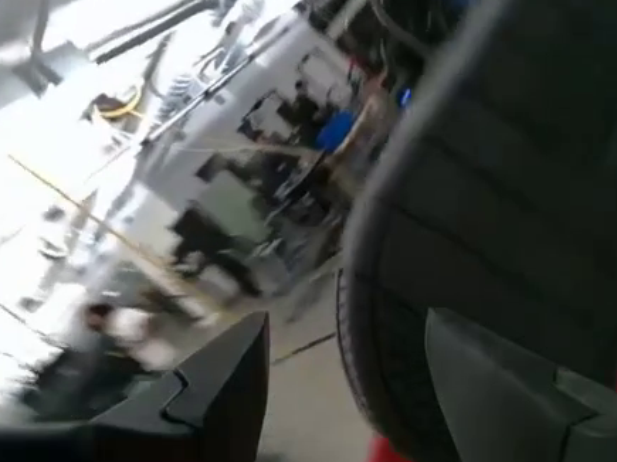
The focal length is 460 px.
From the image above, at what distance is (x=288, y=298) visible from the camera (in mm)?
5153

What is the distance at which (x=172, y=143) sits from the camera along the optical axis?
484.2 centimetres

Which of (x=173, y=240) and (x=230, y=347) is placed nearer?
(x=230, y=347)

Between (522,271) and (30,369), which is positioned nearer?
(522,271)

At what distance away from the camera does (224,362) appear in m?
0.075

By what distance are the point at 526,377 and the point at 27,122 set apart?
465.8 cm

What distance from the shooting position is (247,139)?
16.826 ft

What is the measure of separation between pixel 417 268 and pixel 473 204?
0.027 metres

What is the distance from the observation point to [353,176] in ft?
17.283

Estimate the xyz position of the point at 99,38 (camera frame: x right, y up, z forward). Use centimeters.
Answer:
(-186.8, 171.9, 410.6)

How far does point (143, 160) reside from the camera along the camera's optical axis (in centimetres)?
475.8

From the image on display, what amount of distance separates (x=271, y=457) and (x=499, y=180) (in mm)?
3410

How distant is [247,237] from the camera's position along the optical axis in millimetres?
5033

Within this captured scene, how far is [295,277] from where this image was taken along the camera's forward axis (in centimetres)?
513.5

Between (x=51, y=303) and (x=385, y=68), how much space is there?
461.8 cm

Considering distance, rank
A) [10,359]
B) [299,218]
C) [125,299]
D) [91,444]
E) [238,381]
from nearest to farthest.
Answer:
1. [91,444]
2. [238,381]
3. [10,359]
4. [125,299]
5. [299,218]

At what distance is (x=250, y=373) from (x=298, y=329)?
455.0 cm

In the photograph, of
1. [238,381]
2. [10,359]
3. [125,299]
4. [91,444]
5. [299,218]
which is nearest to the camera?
[91,444]

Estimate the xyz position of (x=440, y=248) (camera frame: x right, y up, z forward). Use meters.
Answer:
(0.039, -0.005, 0.138)

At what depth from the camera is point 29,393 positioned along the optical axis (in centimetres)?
351.8

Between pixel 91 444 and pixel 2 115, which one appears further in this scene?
pixel 2 115

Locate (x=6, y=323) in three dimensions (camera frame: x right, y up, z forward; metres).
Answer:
(-2.435, -0.749, 3.613)

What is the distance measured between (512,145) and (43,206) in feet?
14.833
